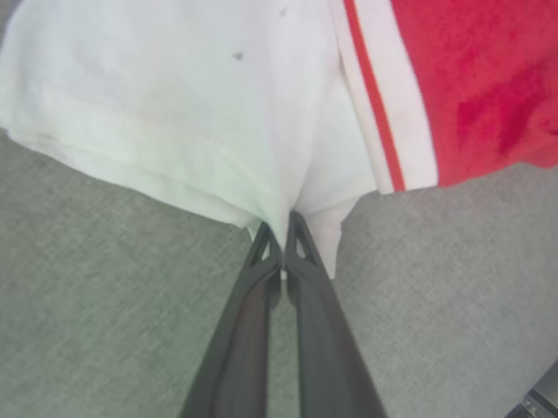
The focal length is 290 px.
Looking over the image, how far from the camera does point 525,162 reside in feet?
0.347

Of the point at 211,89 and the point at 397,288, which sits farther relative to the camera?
the point at 397,288

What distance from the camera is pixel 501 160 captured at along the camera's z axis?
0.105 metres

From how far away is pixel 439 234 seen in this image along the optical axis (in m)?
0.110

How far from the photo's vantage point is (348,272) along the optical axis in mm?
109

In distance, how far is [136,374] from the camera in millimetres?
107

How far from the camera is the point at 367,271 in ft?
0.360

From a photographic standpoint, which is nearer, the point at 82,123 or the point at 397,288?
the point at 82,123

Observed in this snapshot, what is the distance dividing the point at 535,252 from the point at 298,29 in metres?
0.139

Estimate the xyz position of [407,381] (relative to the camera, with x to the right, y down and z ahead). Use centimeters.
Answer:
(5.8, 7.8, 12.4)

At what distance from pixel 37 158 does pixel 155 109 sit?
42mm

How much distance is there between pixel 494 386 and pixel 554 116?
13.0 centimetres

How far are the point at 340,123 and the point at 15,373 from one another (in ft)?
0.484

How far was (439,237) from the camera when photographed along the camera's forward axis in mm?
110

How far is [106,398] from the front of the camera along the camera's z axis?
0.108 metres

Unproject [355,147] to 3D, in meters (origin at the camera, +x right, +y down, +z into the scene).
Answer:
(0.028, -0.023, 0.102)

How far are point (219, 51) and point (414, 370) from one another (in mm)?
150

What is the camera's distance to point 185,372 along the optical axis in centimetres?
10.9

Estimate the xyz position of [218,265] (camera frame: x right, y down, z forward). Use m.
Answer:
(-0.021, 0.020, 0.103)

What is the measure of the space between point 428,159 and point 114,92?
10.8cm
